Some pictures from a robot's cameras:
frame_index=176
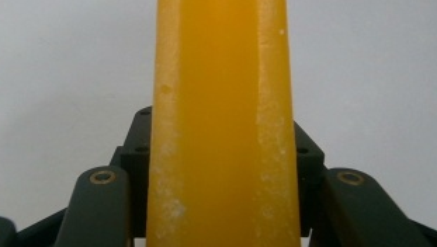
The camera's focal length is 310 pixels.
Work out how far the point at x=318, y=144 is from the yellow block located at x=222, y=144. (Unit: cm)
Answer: The straight-line distance between the point at x=318, y=144 and the yellow block located at x=222, y=144 is 11.7cm.
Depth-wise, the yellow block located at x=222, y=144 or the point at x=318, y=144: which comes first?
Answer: When the yellow block located at x=222, y=144 and the point at x=318, y=144 are compared by distance to the camera, the closer is the yellow block located at x=222, y=144.
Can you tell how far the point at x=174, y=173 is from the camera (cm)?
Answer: Along the camera's viewing axis, the point at x=174, y=173 is 7.0cm out.
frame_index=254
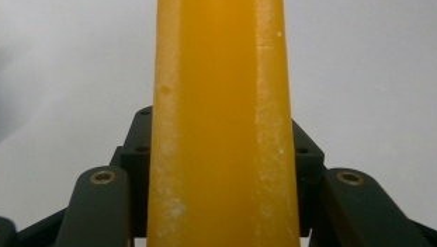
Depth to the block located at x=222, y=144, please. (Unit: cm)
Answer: The camera depth at the block located at x=222, y=144 is 7.3cm.
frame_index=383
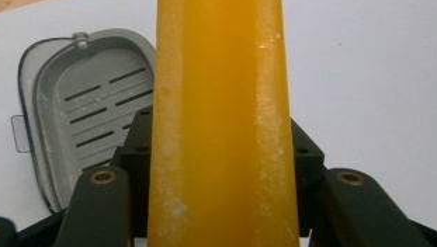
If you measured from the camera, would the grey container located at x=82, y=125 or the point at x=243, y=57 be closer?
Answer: Of the grey container located at x=82, y=125 and the point at x=243, y=57, the lower depth value goes to the point at x=243, y=57.
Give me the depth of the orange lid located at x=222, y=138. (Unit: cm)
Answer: The range from the camera to the orange lid located at x=222, y=138 is 7.4cm.
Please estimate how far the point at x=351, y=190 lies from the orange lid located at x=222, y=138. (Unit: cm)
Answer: Between the point at x=351, y=190 and the orange lid located at x=222, y=138, the distance is 3.3cm.
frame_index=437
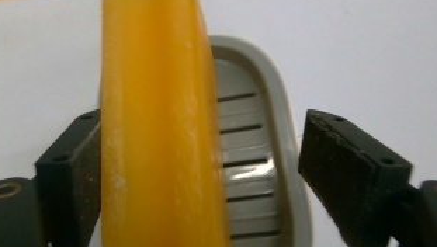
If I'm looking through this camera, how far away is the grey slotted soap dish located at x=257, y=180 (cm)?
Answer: The grey slotted soap dish located at x=257, y=180 is at a depth of 14.1cm.
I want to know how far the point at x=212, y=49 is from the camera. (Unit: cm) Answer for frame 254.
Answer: Relative to the camera, the point at x=212, y=49 sits at a depth of 7.9cm.
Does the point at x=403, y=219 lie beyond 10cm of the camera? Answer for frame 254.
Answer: no
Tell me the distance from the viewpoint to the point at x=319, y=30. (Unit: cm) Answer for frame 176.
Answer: The point at x=319, y=30 has a depth from the camera of 20.2cm.
